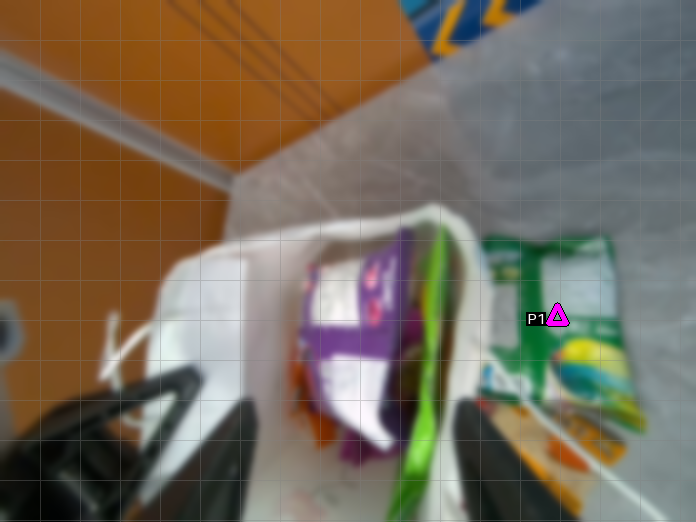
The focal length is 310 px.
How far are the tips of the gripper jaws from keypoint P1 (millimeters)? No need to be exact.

About 273 millimetres.

